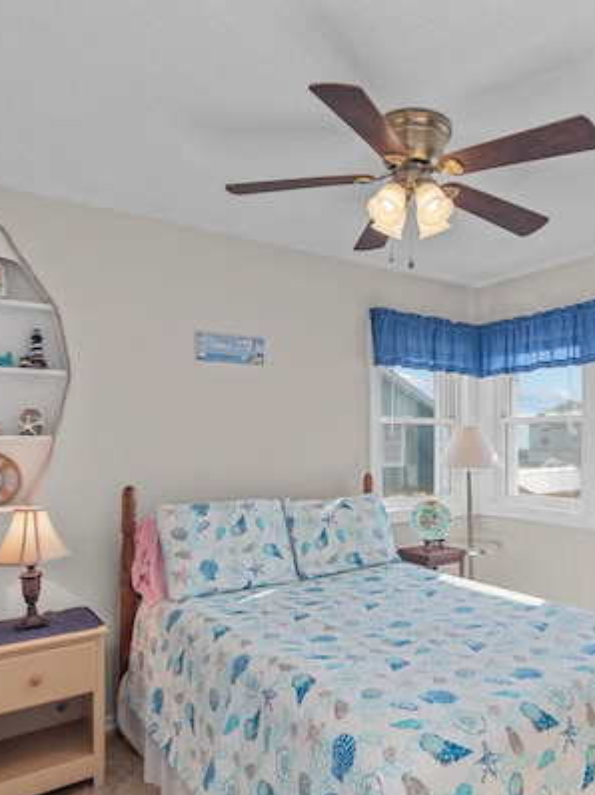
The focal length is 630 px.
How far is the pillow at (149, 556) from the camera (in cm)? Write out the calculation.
Edges: (140, 519), (152, 606)
Physical size ≈ 39.6 cm
Apparent size = sqrt((152 - 140)^2 + (606 - 519)^2) = 88 px
Depth = focal length * physical size / apparent size = 630 * 39.6 / 88 = 283.5 cm
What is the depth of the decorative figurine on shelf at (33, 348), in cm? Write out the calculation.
Edges: (33, 327), (33, 368)
Physical size ≈ 18.2 cm
Apparent size = 368 - 327 = 41 px
Depth = focal length * physical size / apparent size = 630 * 18.2 / 41 = 279.7 cm
